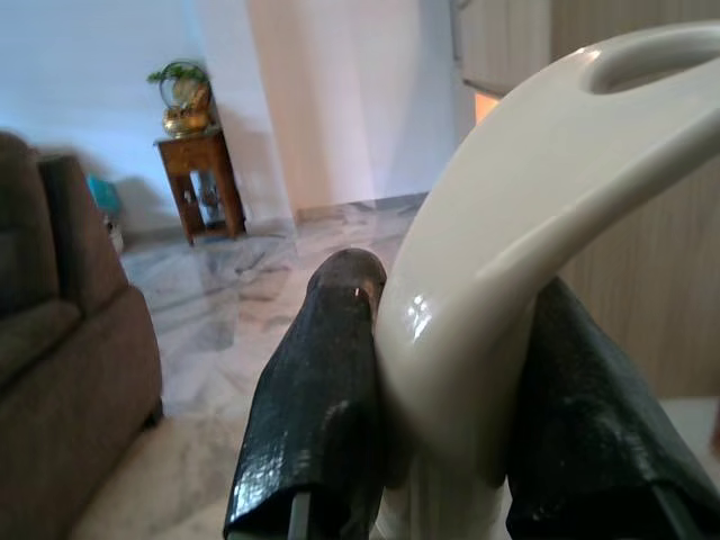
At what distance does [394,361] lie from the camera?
0.061 meters

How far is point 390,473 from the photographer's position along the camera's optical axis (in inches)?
2.70

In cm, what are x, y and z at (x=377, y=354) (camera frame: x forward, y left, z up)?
(6.4, -0.2, -1.3)

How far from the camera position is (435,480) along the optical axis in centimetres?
6.6

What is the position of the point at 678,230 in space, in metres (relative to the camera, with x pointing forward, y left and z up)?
(0.979, -0.686, 0.069)

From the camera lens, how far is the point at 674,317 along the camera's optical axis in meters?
1.065

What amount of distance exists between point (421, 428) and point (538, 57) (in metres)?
1.115

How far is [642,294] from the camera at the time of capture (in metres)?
1.047

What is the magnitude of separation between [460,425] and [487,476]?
13 mm

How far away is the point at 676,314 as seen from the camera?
1.060 m

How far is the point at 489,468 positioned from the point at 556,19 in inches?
41.37

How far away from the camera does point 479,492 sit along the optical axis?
2.69 inches

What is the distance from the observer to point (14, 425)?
34.46 inches

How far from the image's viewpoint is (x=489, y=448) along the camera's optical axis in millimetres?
63

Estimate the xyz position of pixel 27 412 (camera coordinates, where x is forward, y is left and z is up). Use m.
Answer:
(0.899, 0.660, -0.298)
